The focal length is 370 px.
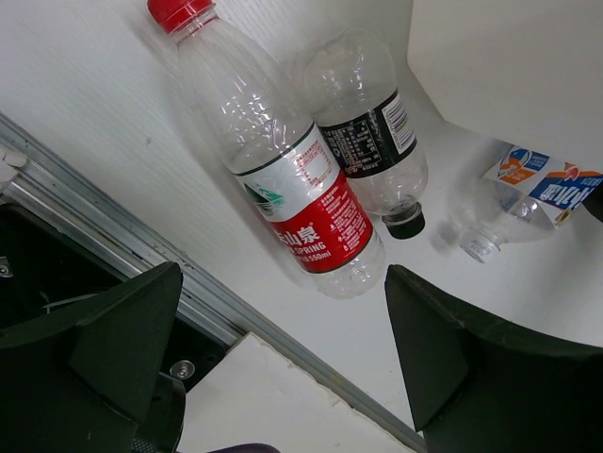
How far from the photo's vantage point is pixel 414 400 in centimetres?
11.5

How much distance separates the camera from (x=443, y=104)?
284mm

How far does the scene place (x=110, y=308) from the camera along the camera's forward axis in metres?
0.096

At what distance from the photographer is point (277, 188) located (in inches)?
8.76

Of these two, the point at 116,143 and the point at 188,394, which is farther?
the point at 188,394

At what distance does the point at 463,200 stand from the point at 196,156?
0.245 m

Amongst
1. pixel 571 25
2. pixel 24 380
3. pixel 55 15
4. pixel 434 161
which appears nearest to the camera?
pixel 24 380

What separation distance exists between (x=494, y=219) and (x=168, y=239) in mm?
286

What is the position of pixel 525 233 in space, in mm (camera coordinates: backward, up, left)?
(-321, -3, -202)

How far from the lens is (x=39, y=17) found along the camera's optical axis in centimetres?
20.6

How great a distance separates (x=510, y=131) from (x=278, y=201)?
157 millimetres

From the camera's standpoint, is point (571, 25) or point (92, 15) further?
point (92, 15)

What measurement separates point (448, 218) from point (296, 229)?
18.1 centimetres

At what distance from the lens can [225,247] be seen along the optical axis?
290 millimetres

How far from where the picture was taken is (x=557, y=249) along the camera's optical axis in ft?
1.352

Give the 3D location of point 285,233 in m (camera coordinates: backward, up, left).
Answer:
(-0.248, -0.002, 0.006)

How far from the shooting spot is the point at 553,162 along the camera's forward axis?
0.290 m
